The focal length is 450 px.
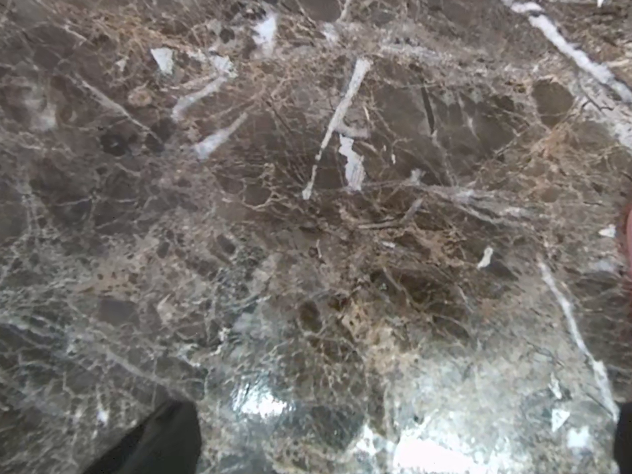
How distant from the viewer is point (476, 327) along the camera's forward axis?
0.164 meters

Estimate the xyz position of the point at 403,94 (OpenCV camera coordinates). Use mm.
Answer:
(34, -51, 165)

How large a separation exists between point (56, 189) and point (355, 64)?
4.69 inches

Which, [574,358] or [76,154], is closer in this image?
[574,358]

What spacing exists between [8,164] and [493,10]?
192 mm

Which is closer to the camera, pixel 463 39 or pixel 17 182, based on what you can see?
pixel 463 39

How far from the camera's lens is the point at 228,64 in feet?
0.576

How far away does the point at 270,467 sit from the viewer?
17.9 centimetres

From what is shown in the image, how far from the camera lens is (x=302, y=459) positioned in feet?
0.580

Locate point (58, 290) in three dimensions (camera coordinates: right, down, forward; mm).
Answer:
(-90, 16, 189)

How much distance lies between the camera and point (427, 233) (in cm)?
16.6

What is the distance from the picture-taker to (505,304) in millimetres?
162

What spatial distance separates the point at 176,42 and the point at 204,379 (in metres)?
0.118

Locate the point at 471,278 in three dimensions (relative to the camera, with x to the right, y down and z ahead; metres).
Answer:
(0.059, 0.015, 0.164)

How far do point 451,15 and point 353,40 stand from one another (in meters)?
0.040

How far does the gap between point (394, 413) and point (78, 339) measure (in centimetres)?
11.7

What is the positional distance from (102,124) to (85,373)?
0.279 ft

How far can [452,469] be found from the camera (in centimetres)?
16.8

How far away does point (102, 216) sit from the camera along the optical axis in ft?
0.608

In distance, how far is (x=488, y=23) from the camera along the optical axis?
158 mm

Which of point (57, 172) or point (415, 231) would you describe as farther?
point (57, 172)
